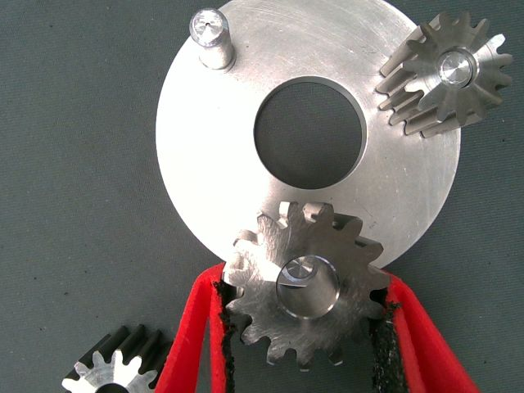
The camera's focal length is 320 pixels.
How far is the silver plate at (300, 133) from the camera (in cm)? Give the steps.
True span ~ 13.3 cm
Edge pixels: (157, 133), (459, 133)
Span in the image = 459 - 157 = 302 px
Distance from the camera = focal length * true span / span in the image = 320 * 13.3 / 302 = 14.1 cm
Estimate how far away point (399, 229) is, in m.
0.142
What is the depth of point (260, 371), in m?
0.148
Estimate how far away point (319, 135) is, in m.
0.147
